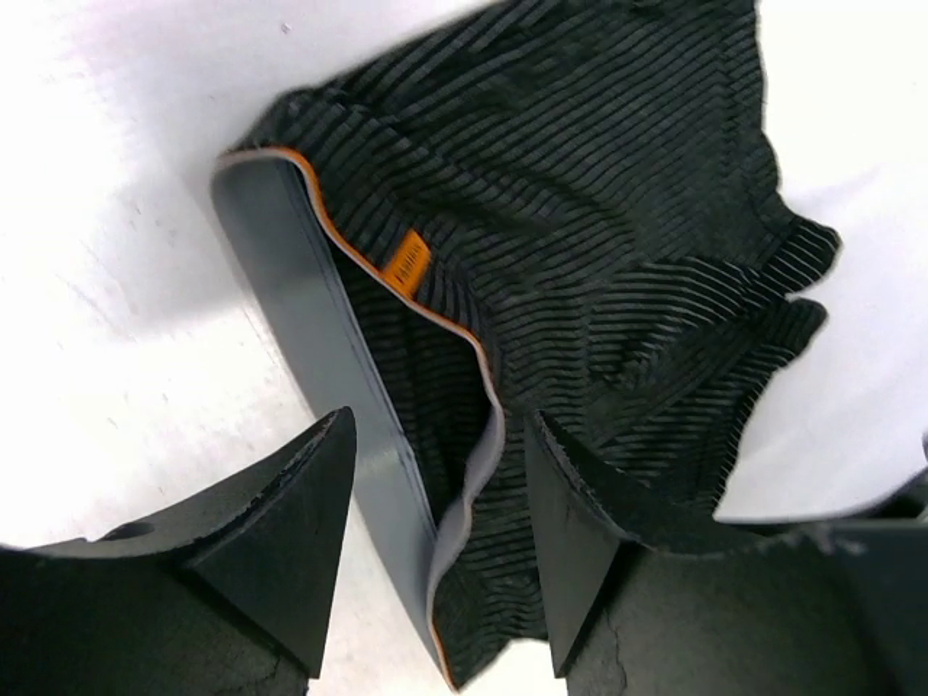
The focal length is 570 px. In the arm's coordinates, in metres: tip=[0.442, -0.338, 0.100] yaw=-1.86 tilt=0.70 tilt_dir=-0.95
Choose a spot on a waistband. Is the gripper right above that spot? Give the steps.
Waistband: pixel (326, 341)
Spot straight below the gripper: (350, 331)
Gap right in the image ≈ -0.010 m
Gap up in the image ≈ -0.003 m
Image right, in the arm's axes = (cos(yaw), sin(yaw)) = (cos(-1.86), sin(-1.86)) = (-0.285, -0.958)
Image up, in the arm's axes = (-sin(yaw), cos(yaw)) = (0.958, -0.285)
Move = gap right × image right + gap up × image up = -0.010 × (-0.285, -0.958) + (-0.003) × (0.958, -0.285) = (0.000, 0.010) m
Target = tip + move = (0.442, -0.338) + (0.000, 0.010) = (0.442, -0.328) m
Length of the move = √(0.000² + 0.010²) = 0.010 m
Lined up (within 0.02 m)? 0.010 < 0.02, so yes
